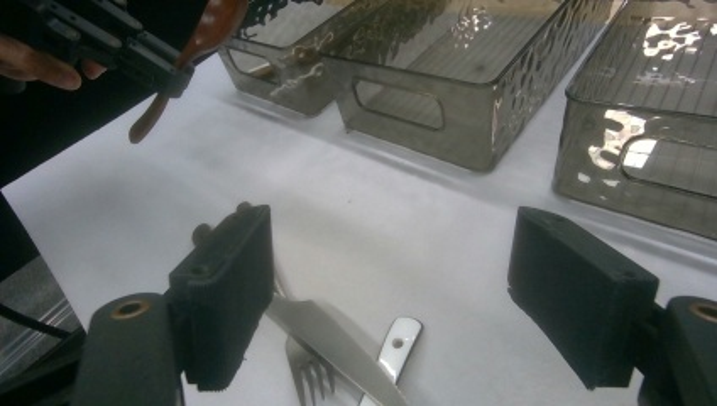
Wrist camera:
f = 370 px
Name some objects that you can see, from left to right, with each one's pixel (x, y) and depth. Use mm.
1. gray transparent plastic basket: [278, 61]; 345 mm
2. silver table knife: [306, 322]; 217 mm
3. silver metal fork: [306, 366]; 207 mm
4. silver table knife: [403, 334]; 203 mm
5. gray transparent plastic basket: [457, 82]; 228 mm
6. gray transparent plastic basket: [640, 129]; 182 mm

